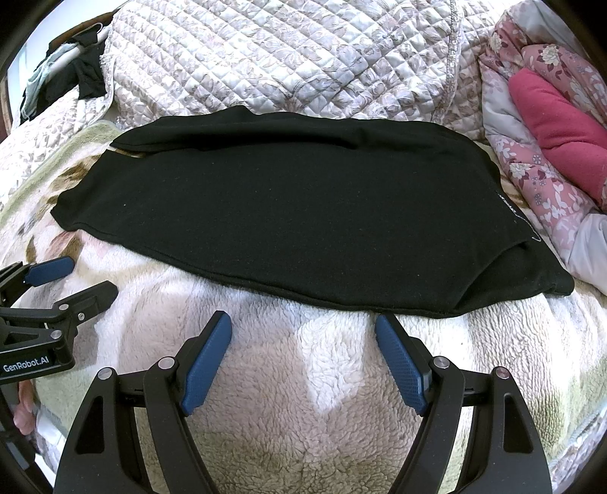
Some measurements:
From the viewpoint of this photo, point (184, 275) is 13.4 centimeters away.
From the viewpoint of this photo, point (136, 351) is 9.7 centimeters away.
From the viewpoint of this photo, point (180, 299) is 12.3 centimeters away.
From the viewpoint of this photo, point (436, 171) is 19.6 centimeters away.
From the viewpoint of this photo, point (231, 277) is 12.9 centimeters away.
